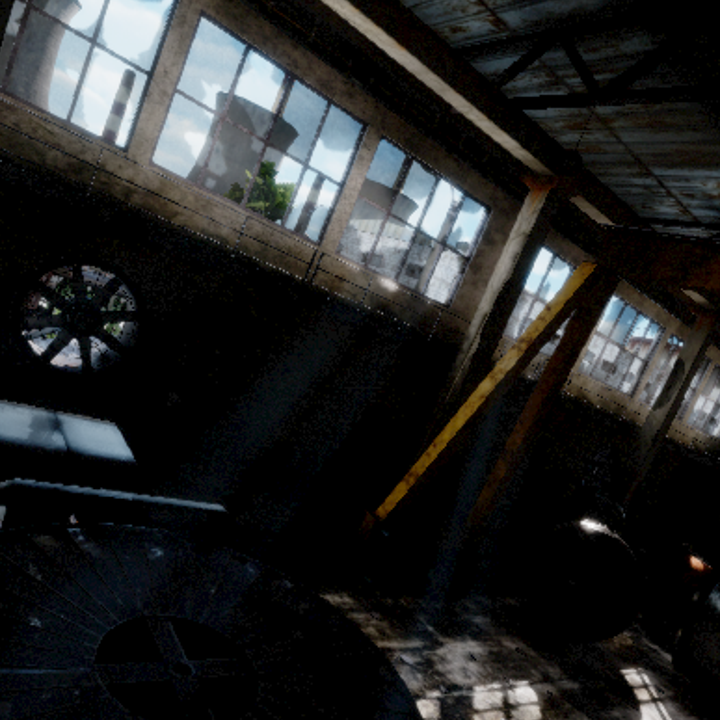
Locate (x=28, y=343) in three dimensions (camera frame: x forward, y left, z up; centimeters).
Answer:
(1047, 584, 26)

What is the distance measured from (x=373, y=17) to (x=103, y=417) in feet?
23.8

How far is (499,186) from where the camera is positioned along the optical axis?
1476cm

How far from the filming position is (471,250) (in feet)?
49.4

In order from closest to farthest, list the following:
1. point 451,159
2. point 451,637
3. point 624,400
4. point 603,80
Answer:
point 451,637
point 603,80
point 451,159
point 624,400

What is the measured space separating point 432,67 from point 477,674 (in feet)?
29.4

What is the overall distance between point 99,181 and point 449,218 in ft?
41.2

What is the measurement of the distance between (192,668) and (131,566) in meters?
0.67

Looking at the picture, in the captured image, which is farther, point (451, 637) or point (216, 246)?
point (216, 246)

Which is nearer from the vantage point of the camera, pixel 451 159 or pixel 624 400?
pixel 451 159

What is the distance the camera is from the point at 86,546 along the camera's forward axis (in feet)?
8.88

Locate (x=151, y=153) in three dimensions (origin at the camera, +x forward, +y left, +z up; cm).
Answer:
(1047, 359, 351)

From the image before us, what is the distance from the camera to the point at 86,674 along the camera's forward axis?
1.96 m

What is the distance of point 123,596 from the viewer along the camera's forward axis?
8.09 ft

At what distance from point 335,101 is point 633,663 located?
39.9 ft

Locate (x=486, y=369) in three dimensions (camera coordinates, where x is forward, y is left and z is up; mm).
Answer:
(11984, -2525, -224)

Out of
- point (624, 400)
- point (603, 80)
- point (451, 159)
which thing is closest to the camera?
point (603, 80)

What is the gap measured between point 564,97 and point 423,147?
4.14 metres

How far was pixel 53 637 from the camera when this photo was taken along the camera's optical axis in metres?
2.07

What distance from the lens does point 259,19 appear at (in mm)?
10771

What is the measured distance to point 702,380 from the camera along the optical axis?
76.9 feet

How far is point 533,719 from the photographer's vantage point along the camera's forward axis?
7628mm
